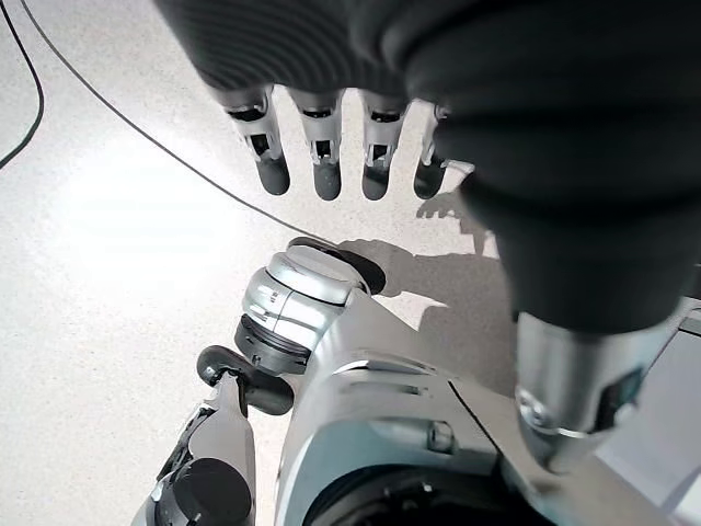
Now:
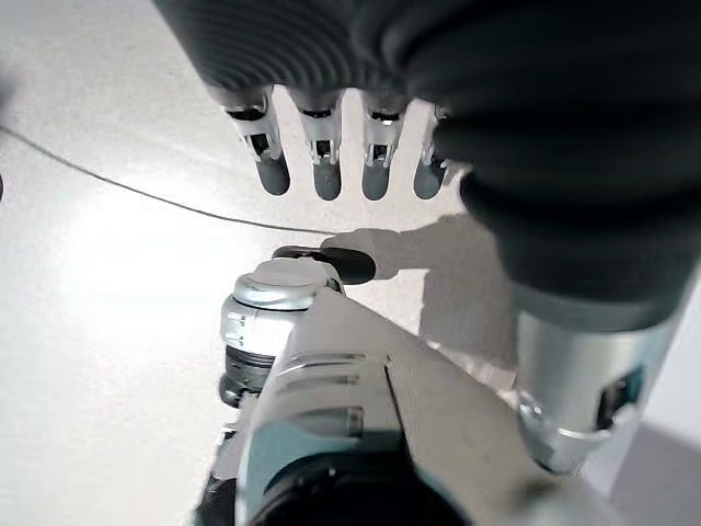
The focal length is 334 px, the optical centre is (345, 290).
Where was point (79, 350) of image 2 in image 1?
[65, 288]
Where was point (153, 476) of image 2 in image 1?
[105, 436]
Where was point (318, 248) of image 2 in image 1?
[333, 247]
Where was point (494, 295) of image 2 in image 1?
[491, 337]
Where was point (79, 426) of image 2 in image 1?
[42, 366]
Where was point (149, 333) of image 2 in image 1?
[143, 289]
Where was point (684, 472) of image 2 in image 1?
out of view
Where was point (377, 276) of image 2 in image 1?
[383, 291]
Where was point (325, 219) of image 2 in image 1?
[349, 222]
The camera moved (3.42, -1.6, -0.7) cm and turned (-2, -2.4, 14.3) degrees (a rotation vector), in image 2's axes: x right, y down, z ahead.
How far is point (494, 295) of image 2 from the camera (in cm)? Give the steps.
In image 1: (491, 337)
Lens distortion: small
With the camera's turn undone = (491, 337) rotated by (2, 2.4, -14.3) degrees = (513, 286)
Disparity in x = 513 - 494 = 19 px
Pixels from centre = 513 - 345 = 168 px
Depth = (focal length × move right - pixels from centre × move ahead) / disparity = (334 × 3.42 - 168 × (-0.7)) / 19 = (1142.28 - (-117.6)) / 19 = 1259.88 / 19 = 66.3 cm
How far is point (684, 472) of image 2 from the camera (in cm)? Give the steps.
In image 1: out of view, so can't triangulate
Depth by eye ≈ 42.4 cm
